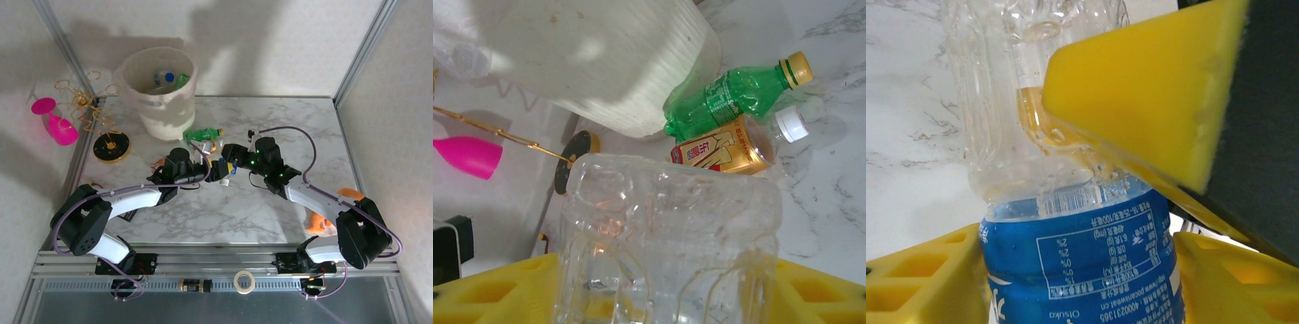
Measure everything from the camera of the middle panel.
Please find the distance between the green bottle at pixel (731,98) and the gripper's fingertips. Say it as you would aloud. twenty-two centimetres
